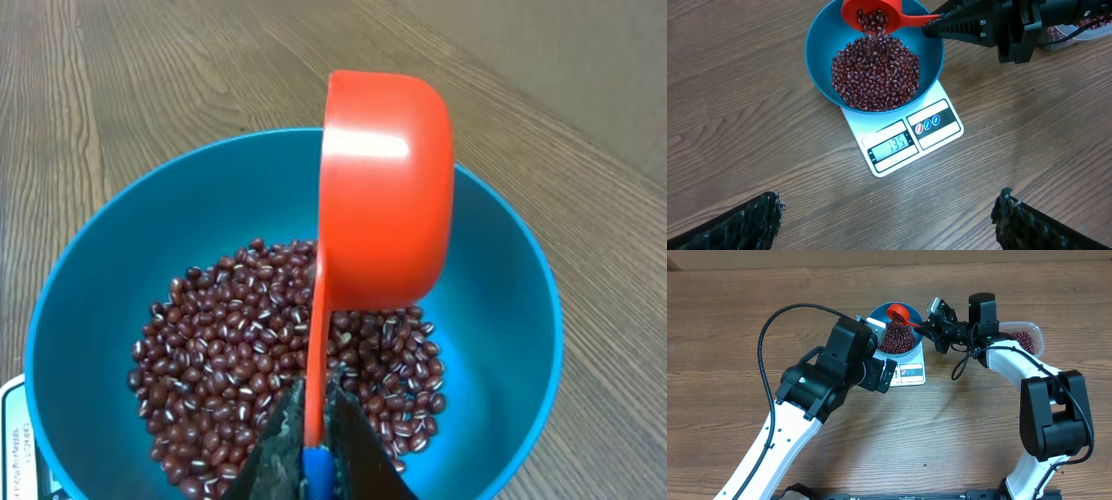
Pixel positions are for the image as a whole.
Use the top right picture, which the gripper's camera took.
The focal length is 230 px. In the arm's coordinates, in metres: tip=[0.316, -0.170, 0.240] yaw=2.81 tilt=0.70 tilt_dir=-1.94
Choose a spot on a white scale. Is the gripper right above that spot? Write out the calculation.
White scale: pixel (935, 125)
Spot straight below the gripper: (884, 188)
Offset right in the image ≈ 0.074 m
Offset up in the image ≈ 0.093 m
Image right, in the arm's axes = (cos(yaw), sin(yaw)) = (cos(2.81), sin(2.81)) = (-0.946, 0.326)
Image up, in the arm's axes = (-sin(yaw), cos(yaw)) = (-0.326, -0.946)
Move = offset right × image right + offset up × image up = 0.074 × (-0.946, 0.326) + 0.093 × (-0.326, -0.946) = (-0.100, -0.064) m
Goal = tip + move = (0.316, -0.170) + (-0.100, -0.064) = (0.216, -0.234) m
Distance to move = √((-0.100)² + (-0.064)²) = 0.119 m
Lined up (within 0.02 m)? 0.119 ≥ 0.02, so no
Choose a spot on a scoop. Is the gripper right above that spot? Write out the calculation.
Scoop: pixel (872, 14)
Spot straight below the gripper: (884, 188)
Offset right in the image ≈ -0.017 m
Offset up in the image ≈ 0.181 m
Image right, in the arm's axes = (cos(yaw), sin(yaw)) = (cos(2.81), sin(2.81)) = (-0.946, 0.326)
Image up, in the arm's axes = (-sin(yaw), cos(yaw)) = (-0.326, -0.946)
Move = offset right × image right + offset up × image up = -0.017 × (-0.946, 0.326) + 0.181 × (-0.326, -0.946) = (-0.043, -0.177) m
Goal = tip + move = (0.316, -0.170) + (-0.043, -0.177) = (0.273, -0.347) m
Distance to move = √((-0.043)² + (-0.177)²) = 0.182 m
Lined up (within 0.02 m)? 0.182 ≥ 0.02, so no
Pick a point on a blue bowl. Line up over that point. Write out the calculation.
Blue bowl: pixel (821, 41)
Spot straight below the gripper: (884, 188)
Offset right in the image ≈ -0.087 m
Offset up in the image ≈ 0.189 m
Image right, in the arm's axes = (cos(yaw), sin(yaw)) = (cos(2.81), sin(2.81)) = (-0.946, 0.326)
Image up, in the arm's axes = (-sin(yaw), cos(yaw)) = (-0.326, -0.946)
Move = offset right × image right + offset up × image up = -0.087 × (-0.946, 0.326) + 0.189 × (-0.326, -0.946) = (0.021, -0.207) m
Goal = tip + move = (0.316, -0.170) + (0.021, -0.207) = (0.337, -0.377) m
Distance to move = √(0.021² + (-0.207)²) = 0.208 m
Lined up before the move (within 0.02 m)? 0.208 ≥ 0.02, so no
